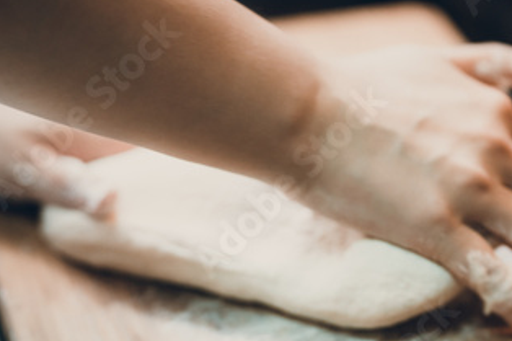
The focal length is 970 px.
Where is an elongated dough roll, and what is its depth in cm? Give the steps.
Location: (243, 243)
Endpoints: (44, 208), (452, 296)
Apparent size = √((452 − 44)² + (296 − 208)²) = 417 px
Real size ≈ 22.0 cm
Depth = focal length × real size / apparent size = 970 × 22.0 / 417 = 51.2 cm
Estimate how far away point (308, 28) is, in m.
0.678
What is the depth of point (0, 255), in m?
0.528
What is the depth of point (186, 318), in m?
0.506
